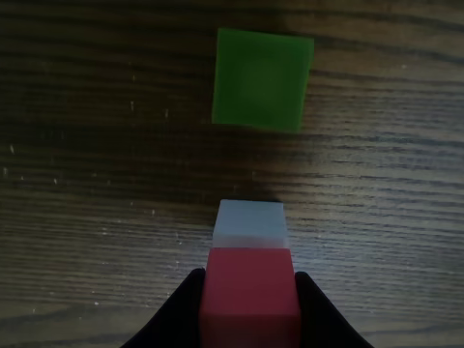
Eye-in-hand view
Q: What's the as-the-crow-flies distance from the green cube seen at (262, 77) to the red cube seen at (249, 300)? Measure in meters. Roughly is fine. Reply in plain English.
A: The red cube seen at (249, 300) lies at a distance from the green cube seen at (262, 77) of about 0.06 metres.
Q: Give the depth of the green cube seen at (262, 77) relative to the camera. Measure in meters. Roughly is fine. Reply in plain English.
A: The photo places the green cube seen at (262, 77) at a depth of 0.09 metres.
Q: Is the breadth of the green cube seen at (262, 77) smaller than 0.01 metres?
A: no
